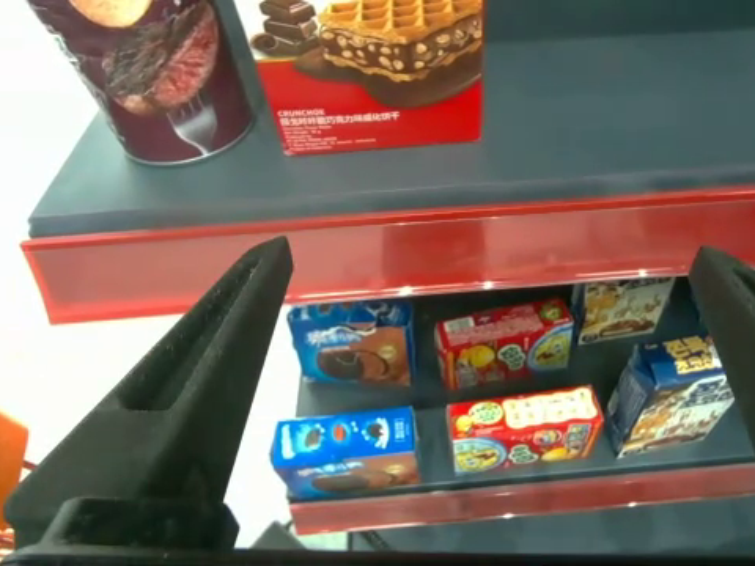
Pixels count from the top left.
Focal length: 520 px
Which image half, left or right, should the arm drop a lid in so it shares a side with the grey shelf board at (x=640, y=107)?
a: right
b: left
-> a: right
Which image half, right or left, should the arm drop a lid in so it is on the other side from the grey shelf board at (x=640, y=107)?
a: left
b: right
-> a: left
